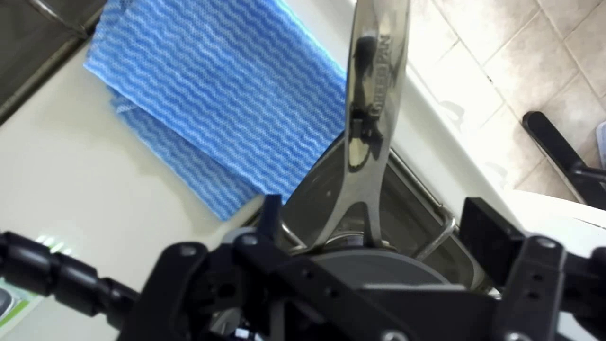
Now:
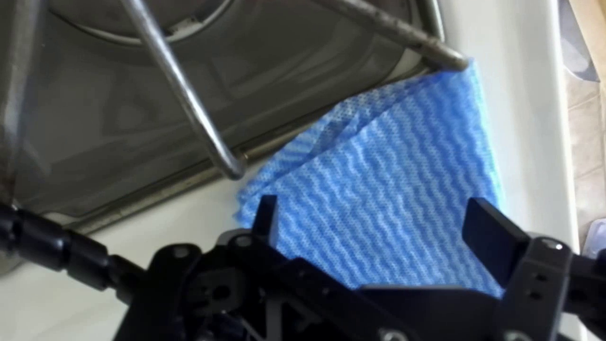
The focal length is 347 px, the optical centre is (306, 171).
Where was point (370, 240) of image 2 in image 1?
[204, 69]
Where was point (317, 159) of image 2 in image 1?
[128, 10]
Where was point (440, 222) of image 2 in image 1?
[249, 39]
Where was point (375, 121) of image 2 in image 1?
out of view
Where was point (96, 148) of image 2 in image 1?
out of view
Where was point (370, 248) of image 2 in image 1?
[207, 77]
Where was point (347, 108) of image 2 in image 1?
out of view
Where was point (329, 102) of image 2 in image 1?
out of view
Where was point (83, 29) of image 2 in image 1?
out of view
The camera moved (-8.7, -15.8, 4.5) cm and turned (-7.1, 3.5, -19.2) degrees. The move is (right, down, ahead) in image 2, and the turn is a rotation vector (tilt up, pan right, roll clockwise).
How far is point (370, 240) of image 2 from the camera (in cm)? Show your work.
In image 1: (204, 69)
Lens distortion: small
Without the rotation = (204, 69) rotated by (7.1, -3.5, 19.2) degrees = (225, -15)
Parallax in y = -15 - 240 = -255 px
Pixels from centre = -15 - 171 = -186 px
Depth = (focal length * move down - pixels from centre * move ahead) / parallax = (347 * (-15.8) - (-186) * 4.5) / (-255) = (-5482.6 - (-837)) / (-255) = -4645.6 / (-255) = 18.2 cm
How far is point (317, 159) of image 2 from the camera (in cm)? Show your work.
In image 1: (128, 10)
Lens distortion: small
Without the rotation = (128, 10) rotated by (7.1, -3.5, 19.2) degrees = (163, -112)
Parallax in y = -112 - 159 = -271 px
Pixels from centre = -112 - 171 = -283 px
Depth = (focal length * move down - pixels from centre * move ahead) / parallax = (347 * (-15.8) - (-283) * 4.5) / (-271) = (-5482.6 - (-1273.5)) / (-271) = -4209.1 / (-271) = 15.5 cm
